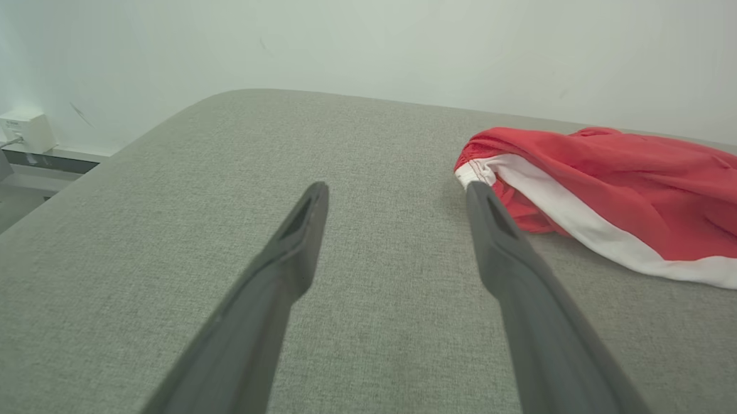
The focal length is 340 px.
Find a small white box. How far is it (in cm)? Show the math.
Pixel: (25, 124)
Edge pixels: (19, 111), (36, 152)
Size in the image = √((36 - 19)² + (152 - 111)²) = 44 px
True size ≈ 10.2 cm
Distance from the camera = focal length · true size / size in the image = 340 · 10.2 / 44 = 78.8 cm
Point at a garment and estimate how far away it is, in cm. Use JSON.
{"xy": [697, 215], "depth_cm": 25.9}
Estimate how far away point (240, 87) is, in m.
0.688
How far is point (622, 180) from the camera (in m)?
0.258
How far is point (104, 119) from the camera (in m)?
0.750
